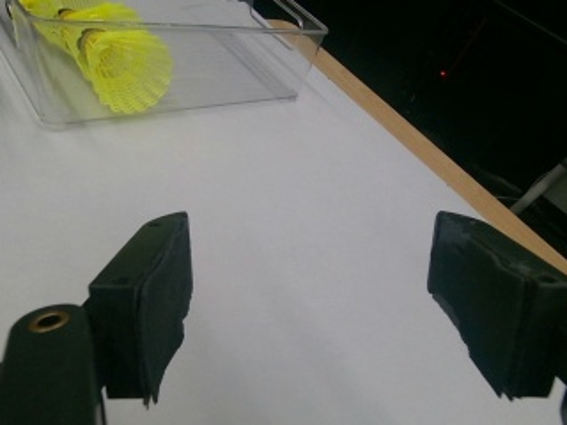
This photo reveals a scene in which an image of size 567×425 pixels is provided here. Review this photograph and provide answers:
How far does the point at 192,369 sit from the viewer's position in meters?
0.19

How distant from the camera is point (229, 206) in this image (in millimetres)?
277

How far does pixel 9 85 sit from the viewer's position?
0.921ft

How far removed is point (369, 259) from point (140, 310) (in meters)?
0.24

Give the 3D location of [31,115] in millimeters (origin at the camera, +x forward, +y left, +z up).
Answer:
(268, 179, 68)

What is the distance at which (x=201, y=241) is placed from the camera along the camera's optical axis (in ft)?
0.81

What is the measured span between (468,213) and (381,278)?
160 mm

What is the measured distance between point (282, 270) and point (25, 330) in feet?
0.66

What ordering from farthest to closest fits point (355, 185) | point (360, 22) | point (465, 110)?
point (465, 110), point (360, 22), point (355, 185)

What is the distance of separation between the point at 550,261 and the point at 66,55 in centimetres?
46.2

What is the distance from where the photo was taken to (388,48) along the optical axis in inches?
56.82

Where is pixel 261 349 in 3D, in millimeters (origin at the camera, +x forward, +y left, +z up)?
(211, 12, -75)

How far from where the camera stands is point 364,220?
319 millimetres

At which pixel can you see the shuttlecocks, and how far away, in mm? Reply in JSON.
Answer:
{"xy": [119, 57], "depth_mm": 258}

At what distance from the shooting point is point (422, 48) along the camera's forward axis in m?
1.41

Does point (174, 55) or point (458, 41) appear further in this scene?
point (458, 41)

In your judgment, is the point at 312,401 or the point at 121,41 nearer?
the point at 312,401

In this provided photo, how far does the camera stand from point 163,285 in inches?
2.98
